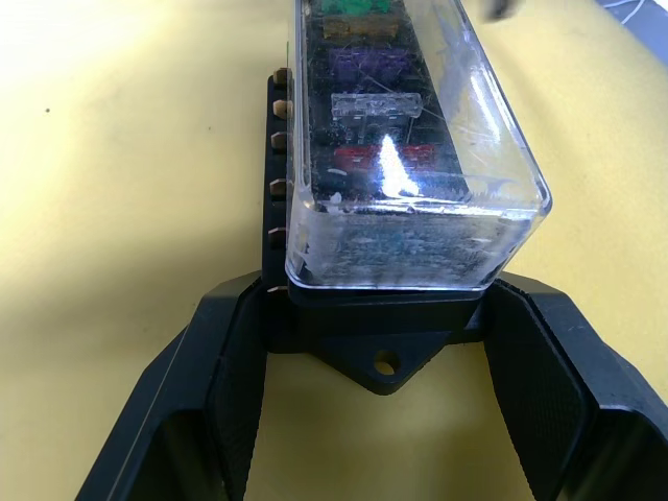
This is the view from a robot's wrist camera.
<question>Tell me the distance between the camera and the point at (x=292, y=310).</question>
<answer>0.082m.</answer>
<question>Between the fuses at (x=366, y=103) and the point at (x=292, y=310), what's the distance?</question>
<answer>0.043m.</answer>
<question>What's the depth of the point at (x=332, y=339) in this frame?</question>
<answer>0.086m.</answer>
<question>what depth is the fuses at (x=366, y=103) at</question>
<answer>0.081m.</answer>
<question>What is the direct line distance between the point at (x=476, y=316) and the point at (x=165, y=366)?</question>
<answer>0.062m.</answer>
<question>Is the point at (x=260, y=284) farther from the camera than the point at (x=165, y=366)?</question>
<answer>Yes.</answer>
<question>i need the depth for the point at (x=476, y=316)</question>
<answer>0.089m.</answer>
